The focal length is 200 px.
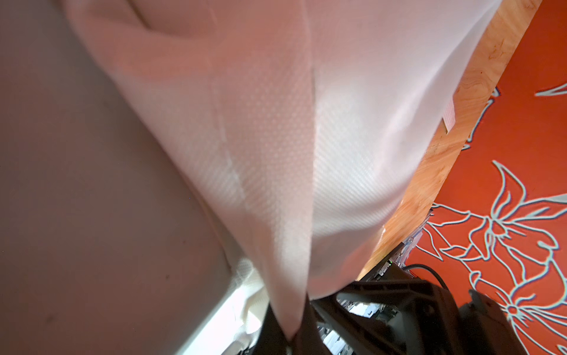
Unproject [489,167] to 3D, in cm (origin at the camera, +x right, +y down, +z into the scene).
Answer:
(56.2, -0.7, 55.3)

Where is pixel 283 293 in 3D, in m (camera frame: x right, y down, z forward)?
(-0.002, 0.046, 0.079)

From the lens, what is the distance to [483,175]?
566 millimetres

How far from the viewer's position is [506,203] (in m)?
0.542

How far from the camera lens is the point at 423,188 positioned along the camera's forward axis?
17.40 inches

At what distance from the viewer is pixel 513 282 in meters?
0.561

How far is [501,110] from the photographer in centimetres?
51.3

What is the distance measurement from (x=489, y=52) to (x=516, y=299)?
25.88 inches

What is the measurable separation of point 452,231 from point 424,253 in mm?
136

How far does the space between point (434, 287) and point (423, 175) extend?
0.320 meters

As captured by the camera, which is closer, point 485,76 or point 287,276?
point 287,276

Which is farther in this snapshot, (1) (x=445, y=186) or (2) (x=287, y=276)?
(1) (x=445, y=186)

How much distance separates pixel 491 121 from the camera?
0.532 m

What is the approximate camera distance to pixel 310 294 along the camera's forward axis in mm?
125

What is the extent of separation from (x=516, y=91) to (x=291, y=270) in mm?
727

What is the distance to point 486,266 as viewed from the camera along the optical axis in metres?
0.602

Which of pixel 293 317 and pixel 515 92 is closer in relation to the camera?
pixel 293 317

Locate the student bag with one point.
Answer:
[276, 153]
